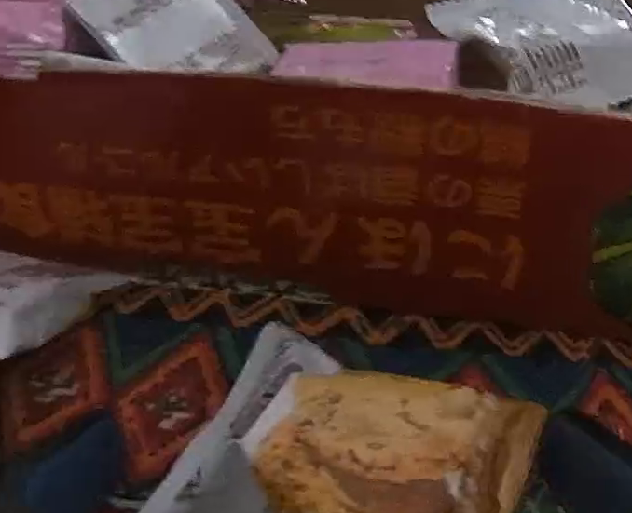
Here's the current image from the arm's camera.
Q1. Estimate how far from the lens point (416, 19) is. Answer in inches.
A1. I'd say 13.8 inches.

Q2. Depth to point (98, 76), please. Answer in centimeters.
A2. Point (98, 76) sits about 15.4 centimeters away.

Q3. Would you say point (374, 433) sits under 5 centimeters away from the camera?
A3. No.

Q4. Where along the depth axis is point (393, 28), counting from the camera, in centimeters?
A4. About 35.1 centimeters from the camera.

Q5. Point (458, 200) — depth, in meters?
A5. That's 0.158 meters.

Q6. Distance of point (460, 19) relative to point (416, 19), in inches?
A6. 5.4 inches

